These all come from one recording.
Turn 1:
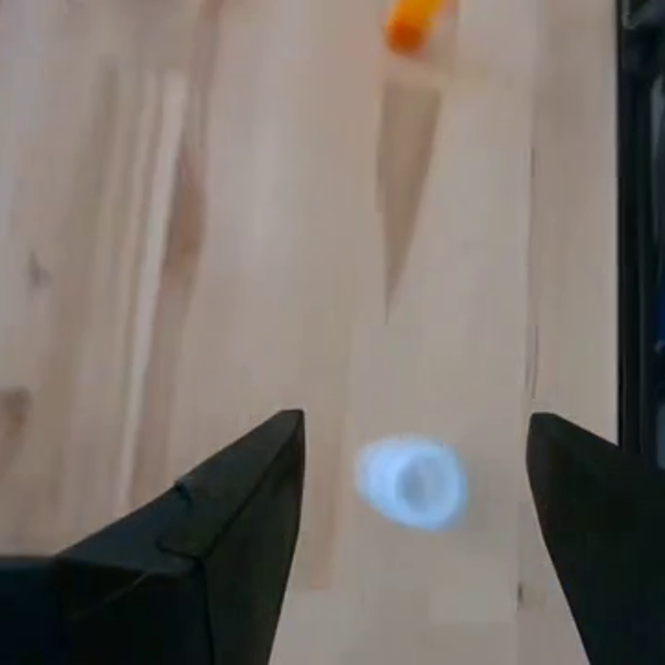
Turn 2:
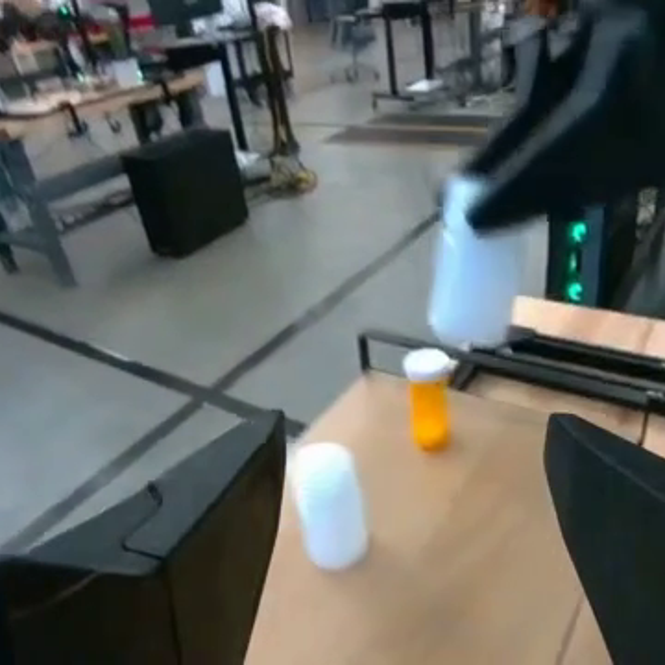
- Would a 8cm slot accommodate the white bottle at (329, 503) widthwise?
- Yes
